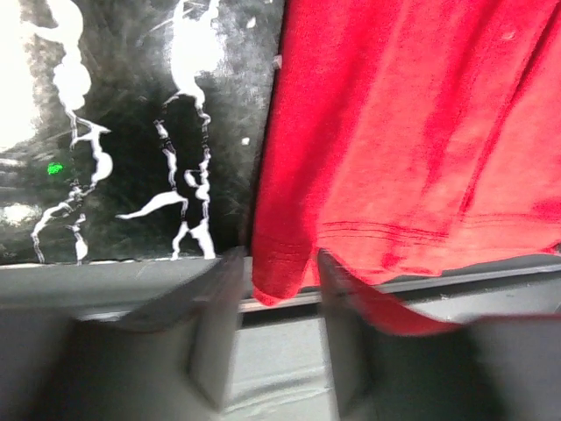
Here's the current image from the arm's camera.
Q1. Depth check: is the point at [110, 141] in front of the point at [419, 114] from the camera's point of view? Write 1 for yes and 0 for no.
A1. 1

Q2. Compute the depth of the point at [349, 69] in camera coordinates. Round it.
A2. 5 inches.

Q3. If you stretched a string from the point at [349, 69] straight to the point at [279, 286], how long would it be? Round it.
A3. 4 inches.

